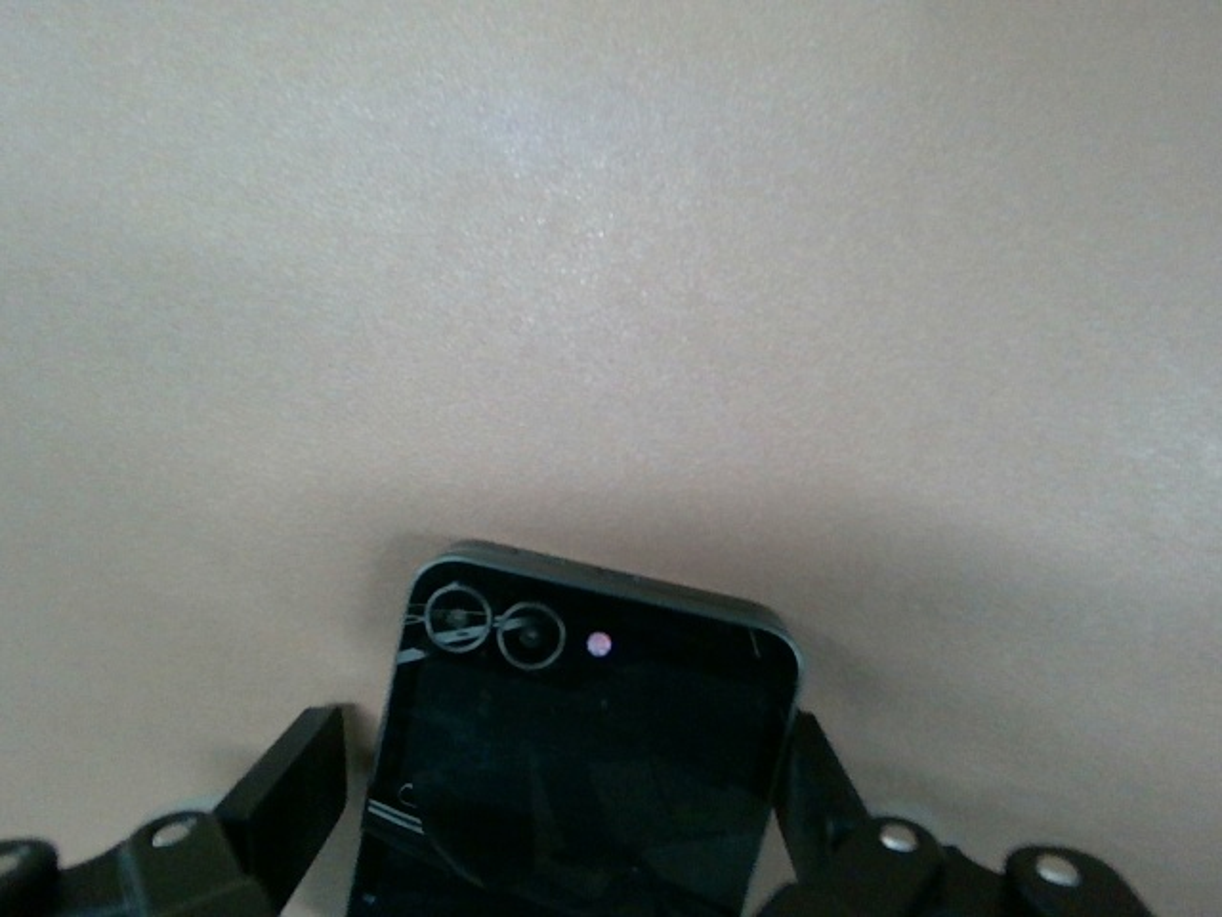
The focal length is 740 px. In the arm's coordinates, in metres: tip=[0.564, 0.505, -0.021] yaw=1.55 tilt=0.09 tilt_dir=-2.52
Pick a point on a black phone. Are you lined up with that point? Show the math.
Black phone: at (583, 765)
Spot straight below the gripper: (567, 730)
Gap right in the picture ~ 0.006 m
Gap up in the picture ~ 0.006 m (measured parallel to the ground, though from here the point appears below the landing spot)
Picture right, in the arm's axes = (cos(yaw), sin(yaw)) = (cos(1.55), sin(1.55)) = (0.021, 1.000)
Picture up, in the arm's axes = (-sin(yaw), cos(yaw)) = (-1.000, 0.021)
Move = gap right * picture right + gap up * picture up = 0.006 * (0.021, 1.000) + 0.006 * (-1.000, 0.021) = (-0.006, 0.006) m
New position = tip + move = (0.564, 0.505) + (-0.006, 0.006) = (0.558, 0.511) m
Distance to move = sqrt((-0.006)**2 + 0.006**2) = 0.008 m
Lined up (within 0.02 m)? 0.008 < 0.02, so yes
